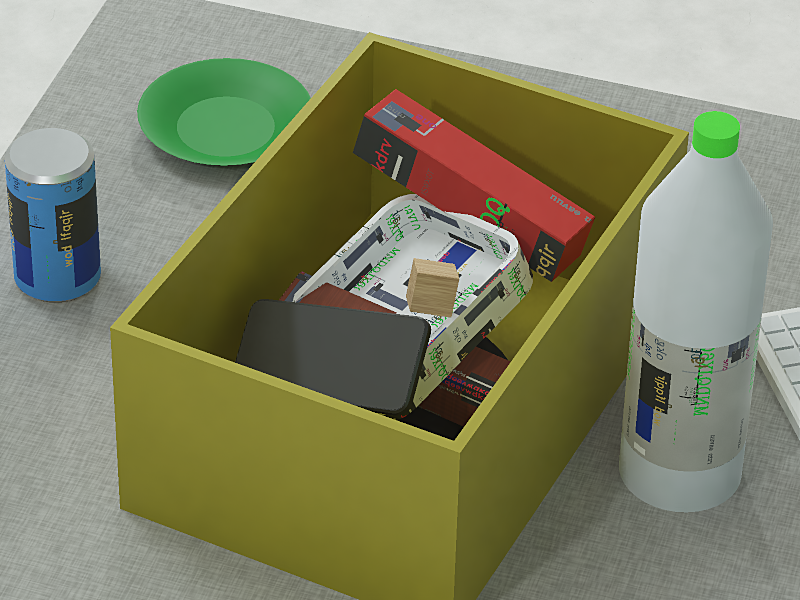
As for the plate at column 220, row 110 and the cube at column 432, row 287, the farther away is the plate.
The plate at column 220, row 110 lies at a distance from the bottle at column 695, row 326 of about 2 ft.
